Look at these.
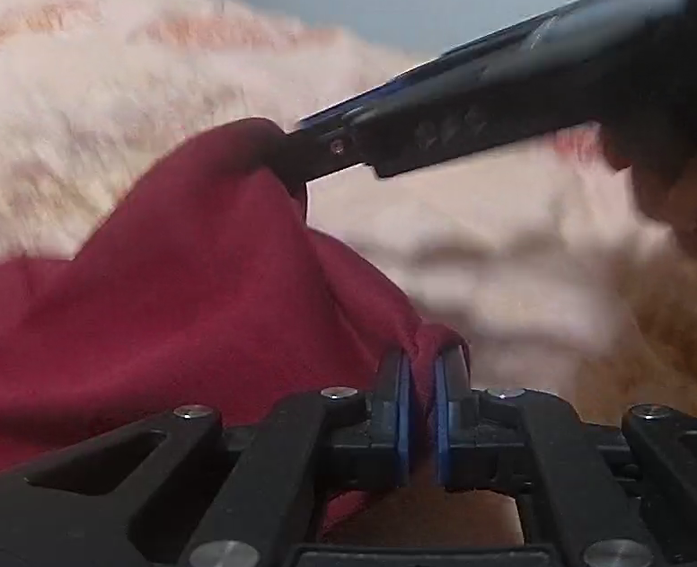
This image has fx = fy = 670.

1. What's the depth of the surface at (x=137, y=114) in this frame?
15.6 in
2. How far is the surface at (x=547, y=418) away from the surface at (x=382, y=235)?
7.7 in
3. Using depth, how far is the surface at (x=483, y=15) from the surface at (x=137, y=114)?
51.2 in
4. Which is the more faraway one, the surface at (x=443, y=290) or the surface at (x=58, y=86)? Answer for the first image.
the surface at (x=58, y=86)
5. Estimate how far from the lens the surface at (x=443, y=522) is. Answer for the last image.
6.7 in
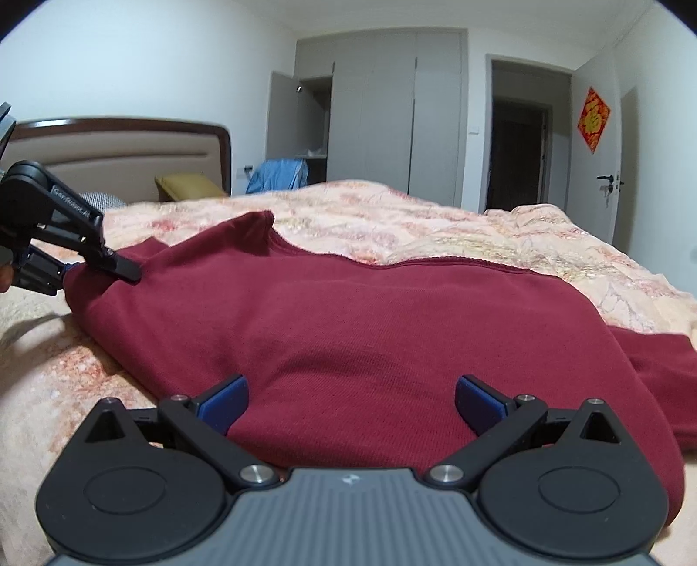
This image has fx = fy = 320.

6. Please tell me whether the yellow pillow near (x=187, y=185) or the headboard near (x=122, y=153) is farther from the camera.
the yellow pillow
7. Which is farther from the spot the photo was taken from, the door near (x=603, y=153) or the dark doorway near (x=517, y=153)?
the dark doorway
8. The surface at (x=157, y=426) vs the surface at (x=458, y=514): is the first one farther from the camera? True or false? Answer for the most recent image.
true
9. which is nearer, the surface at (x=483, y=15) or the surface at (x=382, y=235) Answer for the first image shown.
the surface at (x=382, y=235)
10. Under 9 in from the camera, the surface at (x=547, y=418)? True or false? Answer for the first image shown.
true
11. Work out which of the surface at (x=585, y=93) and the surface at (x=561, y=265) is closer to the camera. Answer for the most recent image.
the surface at (x=561, y=265)
